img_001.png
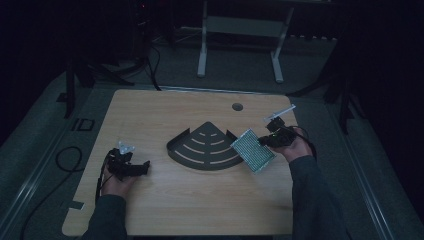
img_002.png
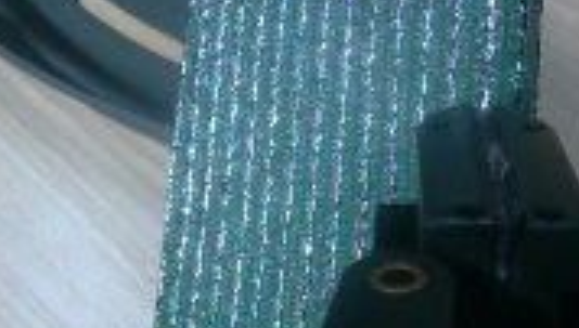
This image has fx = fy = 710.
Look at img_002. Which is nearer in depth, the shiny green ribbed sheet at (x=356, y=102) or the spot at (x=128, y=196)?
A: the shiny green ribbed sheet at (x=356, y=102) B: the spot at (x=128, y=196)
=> A: the shiny green ribbed sheet at (x=356, y=102)
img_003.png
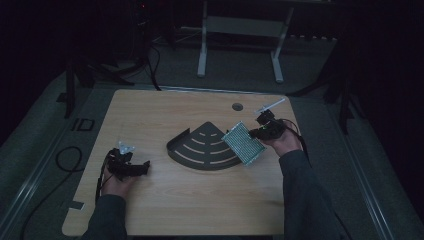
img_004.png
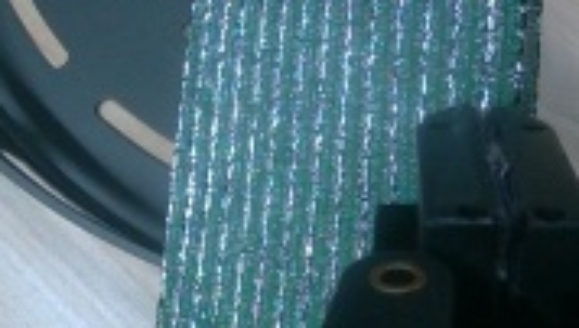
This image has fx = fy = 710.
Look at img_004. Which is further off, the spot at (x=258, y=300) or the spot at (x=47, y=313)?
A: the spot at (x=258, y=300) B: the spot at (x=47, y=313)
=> B: the spot at (x=47, y=313)
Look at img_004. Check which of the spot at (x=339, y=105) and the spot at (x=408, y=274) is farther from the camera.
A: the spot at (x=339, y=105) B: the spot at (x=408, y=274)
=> A: the spot at (x=339, y=105)
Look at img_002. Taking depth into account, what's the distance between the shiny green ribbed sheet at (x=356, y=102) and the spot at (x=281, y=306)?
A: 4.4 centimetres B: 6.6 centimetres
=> A: 4.4 centimetres
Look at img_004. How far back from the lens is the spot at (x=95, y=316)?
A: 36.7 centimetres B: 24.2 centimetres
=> B: 24.2 centimetres
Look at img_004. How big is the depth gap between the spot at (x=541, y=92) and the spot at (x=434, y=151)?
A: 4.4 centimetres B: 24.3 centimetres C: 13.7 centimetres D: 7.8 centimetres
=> C: 13.7 centimetres
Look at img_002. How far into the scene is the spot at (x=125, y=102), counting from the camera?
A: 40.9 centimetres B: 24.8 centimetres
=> B: 24.8 centimetres
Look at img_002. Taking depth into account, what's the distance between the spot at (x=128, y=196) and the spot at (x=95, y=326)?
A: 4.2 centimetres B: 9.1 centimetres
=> A: 4.2 centimetres
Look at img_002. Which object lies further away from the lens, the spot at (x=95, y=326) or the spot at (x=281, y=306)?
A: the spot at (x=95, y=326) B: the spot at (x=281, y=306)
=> A: the spot at (x=95, y=326)
